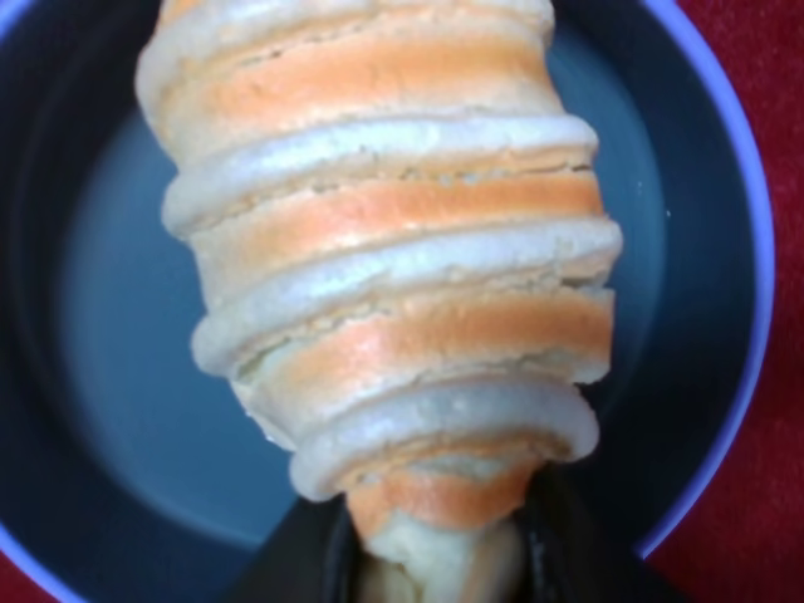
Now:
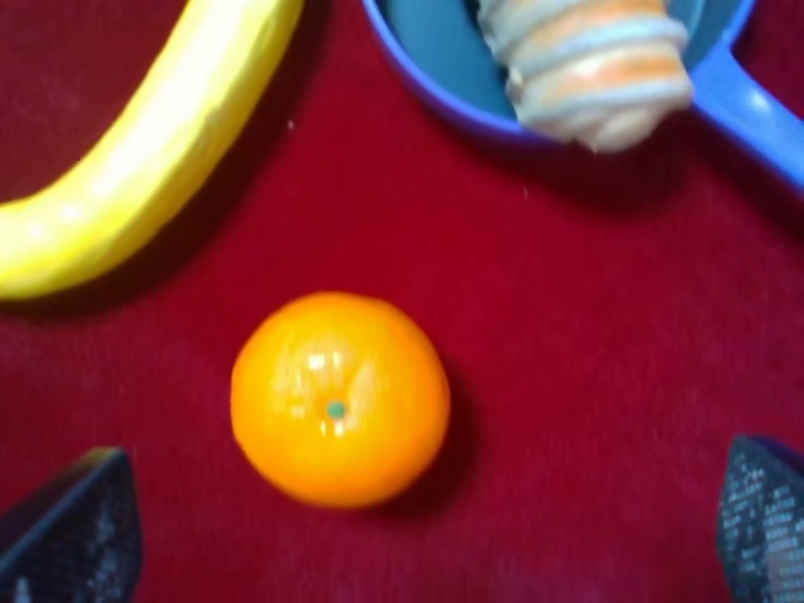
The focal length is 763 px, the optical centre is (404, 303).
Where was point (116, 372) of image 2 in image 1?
out of view
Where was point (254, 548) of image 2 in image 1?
out of view
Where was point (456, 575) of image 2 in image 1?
out of view
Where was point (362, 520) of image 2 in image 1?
out of view
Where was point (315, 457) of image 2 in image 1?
out of view
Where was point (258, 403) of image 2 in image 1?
out of view
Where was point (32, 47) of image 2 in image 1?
out of view
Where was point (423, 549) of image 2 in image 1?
out of view
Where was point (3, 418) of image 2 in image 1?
out of view
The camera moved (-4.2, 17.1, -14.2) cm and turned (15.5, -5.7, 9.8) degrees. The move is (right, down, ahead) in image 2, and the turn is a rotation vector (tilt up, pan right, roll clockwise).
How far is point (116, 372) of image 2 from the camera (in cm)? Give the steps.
In image 1: out of view, so can't triangulate
Depth: about 30.2 cm
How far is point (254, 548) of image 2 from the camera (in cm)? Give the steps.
In image 1: out of view, so can't triangulate
Depth: about 30.9 cm
